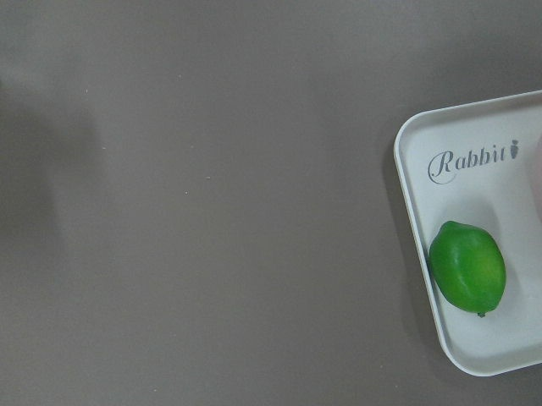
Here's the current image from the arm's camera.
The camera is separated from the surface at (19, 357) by 30.9 cm.
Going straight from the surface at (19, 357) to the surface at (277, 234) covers 22.7 cm.
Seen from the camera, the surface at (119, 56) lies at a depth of 34.0 cm.
